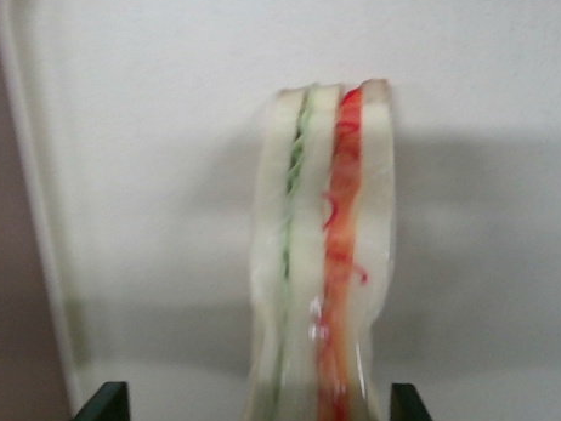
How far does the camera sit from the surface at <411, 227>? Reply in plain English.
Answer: The range from the camera to the surface at <411, 227> is 21.6 cm.
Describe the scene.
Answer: A wrapped sandwich with white bread and green and red-orange fillings sits against a plain white surface. A brownish area runs along the left edge, and two dark gripper tips show at the bottom. Soft grey shadows fall across the white surface.
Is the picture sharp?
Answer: No, it looks somewhat blurry and soft.
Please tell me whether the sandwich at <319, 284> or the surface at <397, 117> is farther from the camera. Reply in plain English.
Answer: Depth comparison of the sandwich at <319, 284> and the surface at <397, 117>: the farther is the surface at <397, 117>.
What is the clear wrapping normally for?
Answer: It is normally used to keep food fresh and clean.
